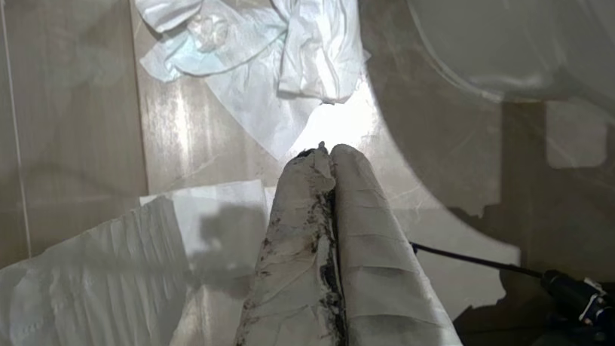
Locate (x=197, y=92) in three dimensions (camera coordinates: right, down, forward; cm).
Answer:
(-13.9, -10.2, 61.5)

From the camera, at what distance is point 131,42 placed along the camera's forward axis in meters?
0.607

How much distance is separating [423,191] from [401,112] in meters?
0.101

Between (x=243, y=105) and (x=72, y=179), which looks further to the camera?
(x=243, y=105)

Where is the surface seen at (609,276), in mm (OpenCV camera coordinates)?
(368, 126, 607)

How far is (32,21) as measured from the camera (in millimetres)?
380

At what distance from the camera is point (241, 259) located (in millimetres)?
614

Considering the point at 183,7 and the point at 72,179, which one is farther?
the point at 183,7

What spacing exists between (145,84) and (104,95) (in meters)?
0.110

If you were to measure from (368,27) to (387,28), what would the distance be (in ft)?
0.077

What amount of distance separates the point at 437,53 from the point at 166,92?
33.9 centimetres

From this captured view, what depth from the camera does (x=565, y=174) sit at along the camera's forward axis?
0.600 meters

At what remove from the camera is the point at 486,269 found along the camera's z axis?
0.600 metres

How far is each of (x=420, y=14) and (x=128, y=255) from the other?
0.461 metres

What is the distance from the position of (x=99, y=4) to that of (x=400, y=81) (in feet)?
1.174

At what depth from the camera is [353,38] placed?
59.5cm

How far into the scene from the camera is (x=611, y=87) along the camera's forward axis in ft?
1.002

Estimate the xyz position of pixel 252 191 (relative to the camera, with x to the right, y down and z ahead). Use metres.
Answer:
(-0.069, 0.023, 0.611)

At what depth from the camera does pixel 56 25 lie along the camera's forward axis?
0.416 m

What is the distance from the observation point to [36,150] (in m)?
0.368
